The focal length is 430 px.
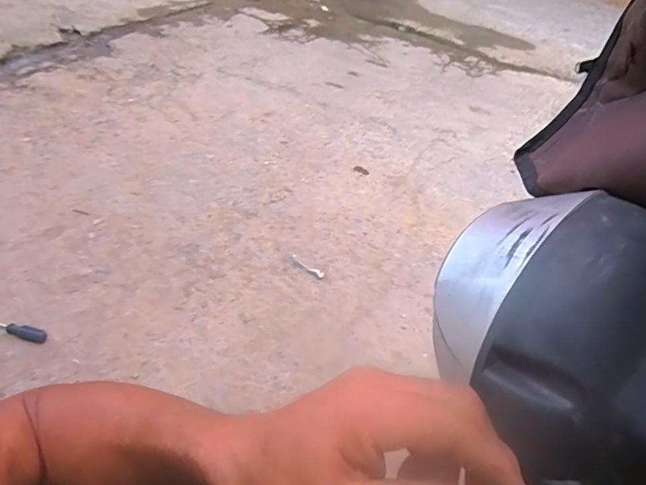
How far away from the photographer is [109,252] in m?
1.228

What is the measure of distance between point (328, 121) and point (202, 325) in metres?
1.213

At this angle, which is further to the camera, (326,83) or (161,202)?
(326,83)

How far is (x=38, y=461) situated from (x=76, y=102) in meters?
1.880

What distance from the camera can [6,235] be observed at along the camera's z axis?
4.022 ft

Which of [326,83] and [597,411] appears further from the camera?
[326,83]

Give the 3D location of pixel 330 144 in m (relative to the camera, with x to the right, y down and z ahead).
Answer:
(0.027, -0.423, 1.848)

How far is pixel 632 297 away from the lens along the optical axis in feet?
0.704

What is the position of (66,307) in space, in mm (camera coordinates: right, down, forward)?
(-670, 169, 1080)

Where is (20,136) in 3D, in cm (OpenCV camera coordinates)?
(-117.0, -40.8, 158.6)

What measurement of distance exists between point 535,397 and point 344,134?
1.796 meters

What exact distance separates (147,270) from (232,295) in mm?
256

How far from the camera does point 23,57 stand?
7.174ft

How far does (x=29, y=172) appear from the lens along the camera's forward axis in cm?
142.5

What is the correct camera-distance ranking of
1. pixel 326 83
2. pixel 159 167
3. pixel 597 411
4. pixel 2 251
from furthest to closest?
1. pixel 326 83
2. pixel 159 167
3. pixel 2 251
4. pixel 597 411

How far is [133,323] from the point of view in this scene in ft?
3.491

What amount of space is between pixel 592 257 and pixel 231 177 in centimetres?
146.6

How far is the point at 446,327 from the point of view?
0.837 feet

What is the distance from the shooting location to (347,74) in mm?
2396

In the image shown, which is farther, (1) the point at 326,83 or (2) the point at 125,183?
(1) the point at 326,83

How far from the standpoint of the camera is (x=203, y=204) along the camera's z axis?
1.449m

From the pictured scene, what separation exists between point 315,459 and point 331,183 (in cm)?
148.9

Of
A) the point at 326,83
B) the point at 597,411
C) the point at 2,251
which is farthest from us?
the point at 326,83
